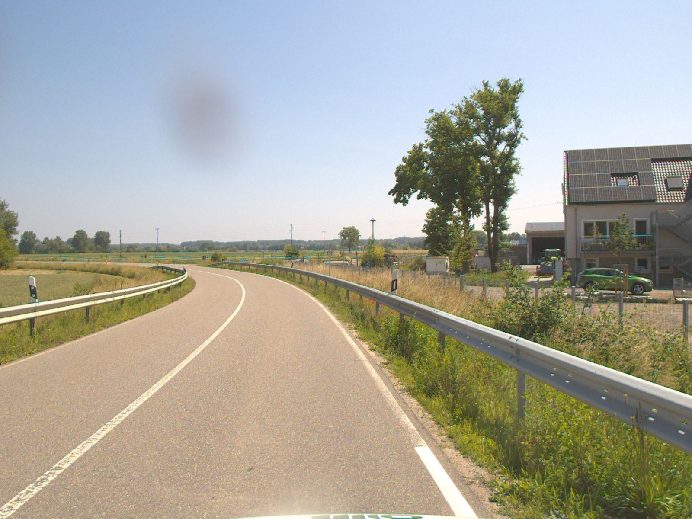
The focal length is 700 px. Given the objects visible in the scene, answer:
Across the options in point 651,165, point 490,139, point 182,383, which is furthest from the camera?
point 490,139

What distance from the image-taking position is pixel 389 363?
10.7m

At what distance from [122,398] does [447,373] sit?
3881 millimetres

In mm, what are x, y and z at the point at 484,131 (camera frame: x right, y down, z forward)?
(12861, -11363, 65330)

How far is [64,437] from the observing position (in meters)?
6.29

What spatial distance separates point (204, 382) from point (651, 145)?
56.1 metres

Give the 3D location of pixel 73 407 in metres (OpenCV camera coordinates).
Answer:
(-3.07, 1.59, 7.80)

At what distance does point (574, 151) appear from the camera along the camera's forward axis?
5896 cm

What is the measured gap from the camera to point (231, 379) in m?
9.34

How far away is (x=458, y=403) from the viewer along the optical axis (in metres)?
7.56

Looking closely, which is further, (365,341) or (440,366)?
(365,341)

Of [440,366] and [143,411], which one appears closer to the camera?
[143,411]

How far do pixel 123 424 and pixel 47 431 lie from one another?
26.9 inches

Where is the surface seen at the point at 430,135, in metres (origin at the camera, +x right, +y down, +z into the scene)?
(8.85, -12.30, 72.97)

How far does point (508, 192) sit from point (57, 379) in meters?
58.7

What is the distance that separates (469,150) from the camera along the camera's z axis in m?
67.3

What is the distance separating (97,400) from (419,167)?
215ft

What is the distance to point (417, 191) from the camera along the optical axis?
78534mm

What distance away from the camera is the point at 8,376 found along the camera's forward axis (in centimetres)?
1022

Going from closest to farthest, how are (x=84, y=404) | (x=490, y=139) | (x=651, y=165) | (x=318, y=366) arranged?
(x=84, y=404) → (x=318, y=366) → (x=651, y=165) → (x=490, y=139)

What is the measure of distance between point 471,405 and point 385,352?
498 cm

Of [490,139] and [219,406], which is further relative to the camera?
[490,139]

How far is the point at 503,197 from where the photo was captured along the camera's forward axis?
6526 cm
